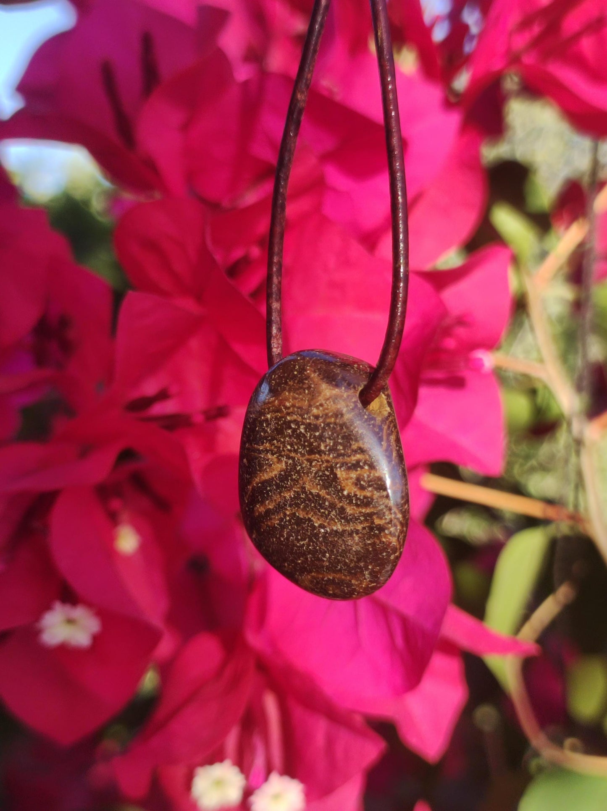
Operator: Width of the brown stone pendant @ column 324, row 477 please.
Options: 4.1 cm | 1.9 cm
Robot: 1.9 cm
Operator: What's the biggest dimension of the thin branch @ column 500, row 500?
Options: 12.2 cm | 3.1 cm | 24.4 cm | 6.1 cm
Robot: 3.1 cm
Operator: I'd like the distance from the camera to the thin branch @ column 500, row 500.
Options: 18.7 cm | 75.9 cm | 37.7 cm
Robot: 18.7 cm
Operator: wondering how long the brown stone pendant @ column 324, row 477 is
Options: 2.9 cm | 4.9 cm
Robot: 2.9 cm
